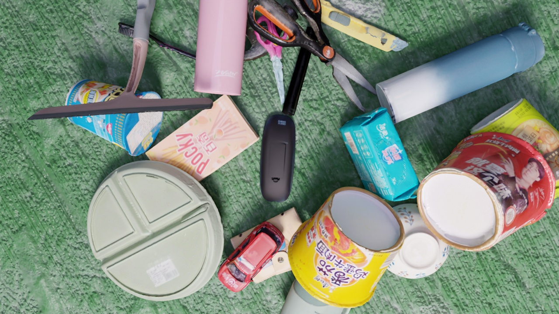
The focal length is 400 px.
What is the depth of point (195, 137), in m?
0.60
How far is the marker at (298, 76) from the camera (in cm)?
59.4
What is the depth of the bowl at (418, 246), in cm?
59.1
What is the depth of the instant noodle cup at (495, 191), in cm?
50.7
